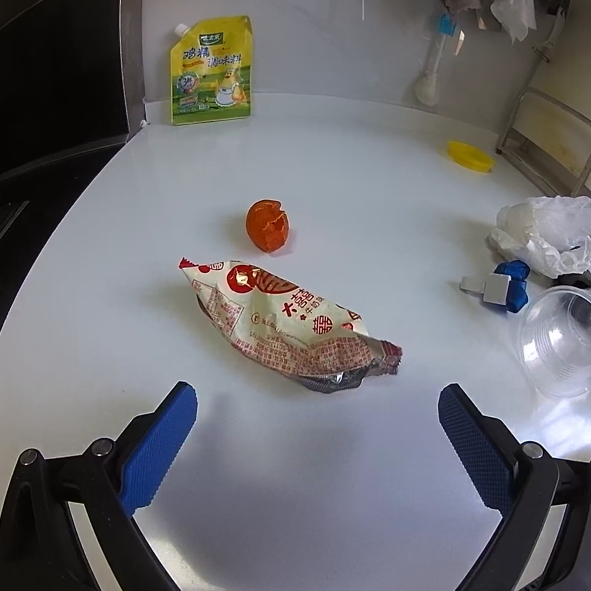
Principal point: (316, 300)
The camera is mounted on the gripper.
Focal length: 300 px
Q1. Relative to the camera, what is the 3D location of the snack wrapper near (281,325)? Give three values in cm along the axes x right, y down, z forward.
A1. [-1.8, 1.2, 14.2]

Q2. how far is the yellow pouch from the camera along each axis (x right, y down, z forward)? give three numbers in cm.
A2. [-15.7, -36.5, 32.0]

